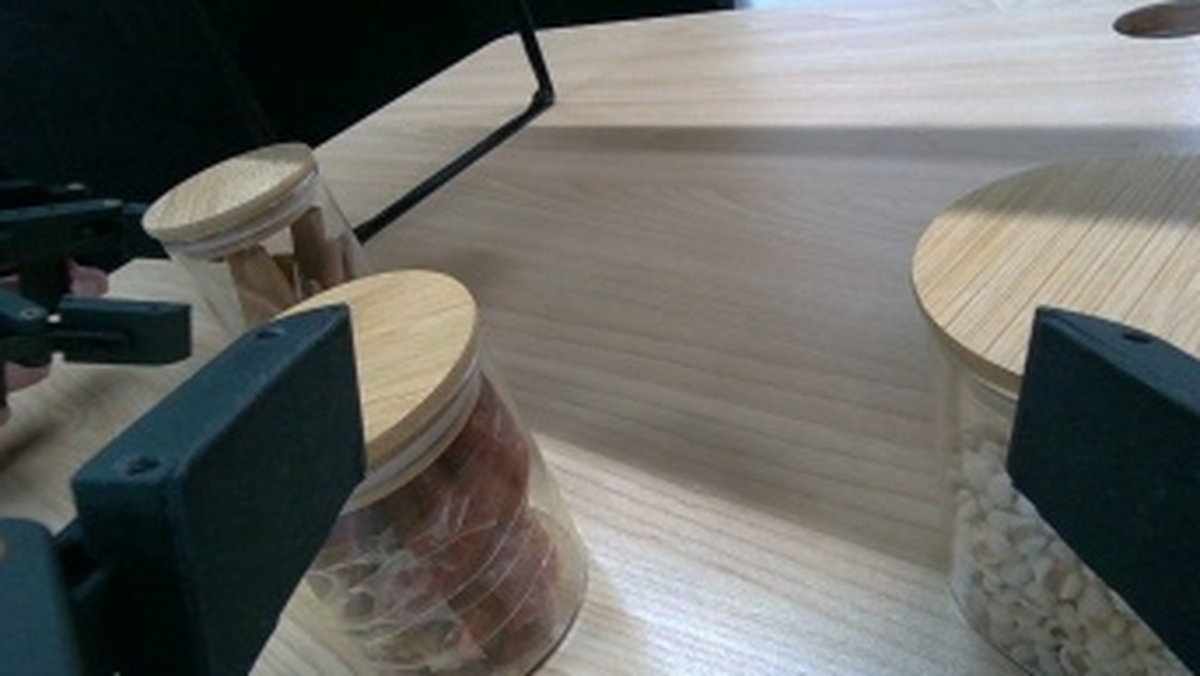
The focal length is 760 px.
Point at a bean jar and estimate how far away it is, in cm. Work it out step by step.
Pixel: (246, 222)
Endpoints: (191, 268), (329, 199)
Size in pixels = sqrt((329 - 191)^2 + (268 - 199)^2) = 154 px
True size: about 5.4 cm
Depth = focal length * true size / size in pixels = 760 * 5.4 / 154 = 26.6 cm
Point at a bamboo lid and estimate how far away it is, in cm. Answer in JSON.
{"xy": [411, 306], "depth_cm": 17.1}
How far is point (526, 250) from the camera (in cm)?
36.2
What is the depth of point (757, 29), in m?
0.53
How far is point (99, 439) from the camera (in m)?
0.33
